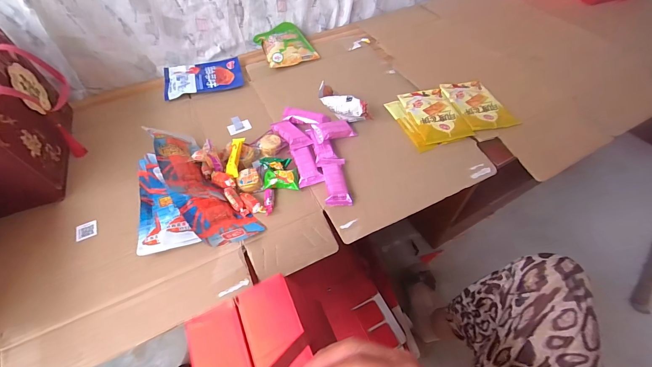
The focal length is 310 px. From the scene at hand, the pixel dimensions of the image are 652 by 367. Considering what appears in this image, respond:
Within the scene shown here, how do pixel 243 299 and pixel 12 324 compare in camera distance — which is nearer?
pixel 243 299

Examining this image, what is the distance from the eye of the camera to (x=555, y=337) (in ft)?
1.28

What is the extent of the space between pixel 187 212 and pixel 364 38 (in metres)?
0.65

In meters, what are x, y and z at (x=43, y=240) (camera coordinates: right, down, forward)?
(-0.457, 0.093, 0.494)

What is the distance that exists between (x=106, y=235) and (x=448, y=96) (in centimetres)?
69.7

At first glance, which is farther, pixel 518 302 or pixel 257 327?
pixel 518 302

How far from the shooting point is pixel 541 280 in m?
0.43

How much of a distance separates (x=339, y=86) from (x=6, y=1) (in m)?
0.64

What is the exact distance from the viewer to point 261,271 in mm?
473

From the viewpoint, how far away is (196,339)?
33.5 cm

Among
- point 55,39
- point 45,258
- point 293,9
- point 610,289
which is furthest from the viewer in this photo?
point 610,289

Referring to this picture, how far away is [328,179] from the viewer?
0.53 meters

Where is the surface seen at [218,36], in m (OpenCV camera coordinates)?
(-0.270, -0.366, 0.763)

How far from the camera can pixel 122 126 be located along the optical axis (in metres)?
0.64

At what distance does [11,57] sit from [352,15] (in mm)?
766

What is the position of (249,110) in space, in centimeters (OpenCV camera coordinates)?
(-16.7, -15.9, 66.8)

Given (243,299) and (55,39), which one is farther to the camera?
(55,39)

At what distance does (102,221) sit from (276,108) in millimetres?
385

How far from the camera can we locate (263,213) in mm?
507

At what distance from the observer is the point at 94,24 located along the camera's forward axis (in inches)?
24.63

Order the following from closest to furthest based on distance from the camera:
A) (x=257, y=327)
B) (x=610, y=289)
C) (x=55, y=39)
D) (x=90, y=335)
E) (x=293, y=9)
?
(x=257, y=327) < (x=90, y=335) < (x=55, y=39) < (x=293, y=9) < (x=610, y=289)

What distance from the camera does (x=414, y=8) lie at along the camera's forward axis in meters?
0.93

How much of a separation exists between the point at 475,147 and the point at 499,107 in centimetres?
13.6
